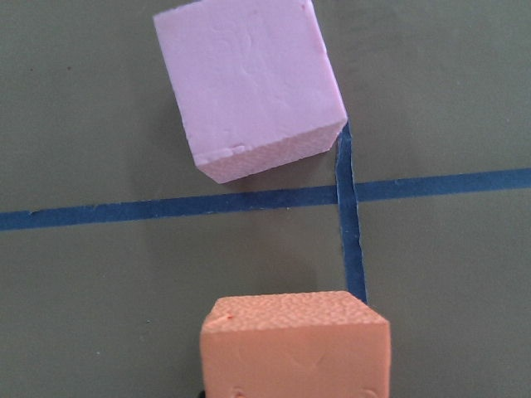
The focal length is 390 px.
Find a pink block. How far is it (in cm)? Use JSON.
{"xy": [255, 84], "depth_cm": 14.3}
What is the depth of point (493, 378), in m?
0.189
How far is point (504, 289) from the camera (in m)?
0.192
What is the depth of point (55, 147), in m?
0.204
